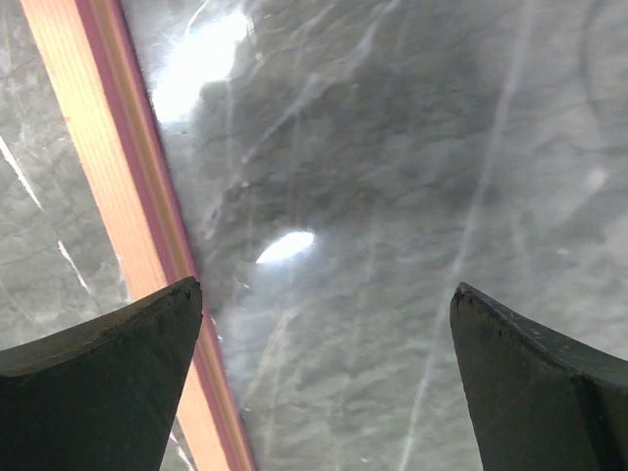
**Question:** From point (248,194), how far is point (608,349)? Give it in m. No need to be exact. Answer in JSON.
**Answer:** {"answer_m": 0.20}

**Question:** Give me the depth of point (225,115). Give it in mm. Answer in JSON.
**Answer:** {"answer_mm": 162}

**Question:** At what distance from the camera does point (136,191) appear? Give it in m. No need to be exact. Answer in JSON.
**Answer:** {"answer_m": 0.16}

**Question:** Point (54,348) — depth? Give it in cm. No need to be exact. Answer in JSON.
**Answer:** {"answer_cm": 9}

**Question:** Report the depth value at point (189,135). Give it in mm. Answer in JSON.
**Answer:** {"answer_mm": 164}

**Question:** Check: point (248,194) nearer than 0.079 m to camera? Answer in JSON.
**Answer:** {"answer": false}

